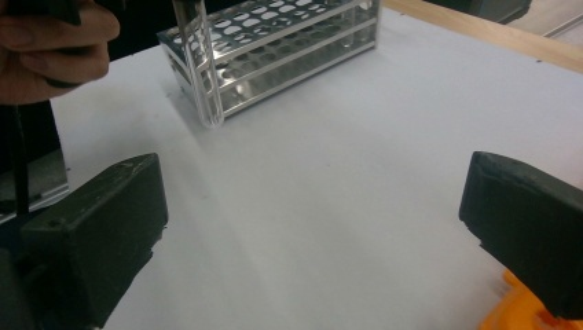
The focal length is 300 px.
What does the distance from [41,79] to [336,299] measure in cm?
25.7

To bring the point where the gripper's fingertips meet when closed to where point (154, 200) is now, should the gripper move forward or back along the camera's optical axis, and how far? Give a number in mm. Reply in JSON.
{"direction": "back", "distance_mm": 34}

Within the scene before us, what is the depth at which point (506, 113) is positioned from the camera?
0.950ft

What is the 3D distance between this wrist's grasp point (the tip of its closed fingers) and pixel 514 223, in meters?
0.062

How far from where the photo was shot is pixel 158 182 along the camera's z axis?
8.0 cm

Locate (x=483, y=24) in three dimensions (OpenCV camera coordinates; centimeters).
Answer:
(29.3, -21.5, 45.2)

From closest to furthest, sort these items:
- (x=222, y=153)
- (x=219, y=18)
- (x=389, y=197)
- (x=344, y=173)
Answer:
(x=389, y=197) < (x=344, y=173) < (x=222, y=153) < (x=219, y=18)

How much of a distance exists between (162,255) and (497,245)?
22.1 cm

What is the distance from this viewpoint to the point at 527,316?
13.4 cm

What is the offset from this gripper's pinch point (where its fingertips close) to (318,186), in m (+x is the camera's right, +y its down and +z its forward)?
(0.015, 0.012, 0.144)

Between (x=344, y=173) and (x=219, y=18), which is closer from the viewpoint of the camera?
(x=344, y=173)

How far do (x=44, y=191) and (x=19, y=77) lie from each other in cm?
123.2

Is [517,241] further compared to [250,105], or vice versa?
[250,105]

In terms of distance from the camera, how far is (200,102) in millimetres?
302

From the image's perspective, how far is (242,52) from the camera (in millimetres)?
290

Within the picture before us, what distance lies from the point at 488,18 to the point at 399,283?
5.811ft

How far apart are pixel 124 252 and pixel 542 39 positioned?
0.545 metres

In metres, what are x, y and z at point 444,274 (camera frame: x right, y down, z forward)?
(0.102, 0.073, 0.197)

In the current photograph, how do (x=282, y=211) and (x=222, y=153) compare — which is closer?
(x=282, y=211)

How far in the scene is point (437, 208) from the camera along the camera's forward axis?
230 millimetres

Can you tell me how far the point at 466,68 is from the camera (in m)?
0.346

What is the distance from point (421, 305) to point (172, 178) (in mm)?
229

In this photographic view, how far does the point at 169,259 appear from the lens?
22.6 cm

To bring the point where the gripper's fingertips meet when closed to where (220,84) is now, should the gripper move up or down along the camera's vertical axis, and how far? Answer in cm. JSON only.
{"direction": "up", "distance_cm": 8.7}

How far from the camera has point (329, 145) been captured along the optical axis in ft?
0.943

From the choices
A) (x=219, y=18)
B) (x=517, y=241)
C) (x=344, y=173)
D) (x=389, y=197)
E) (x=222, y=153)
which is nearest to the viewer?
(x=517, y=241)

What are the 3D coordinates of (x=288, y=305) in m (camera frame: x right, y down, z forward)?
(-0.002, 0.092, 0.195)
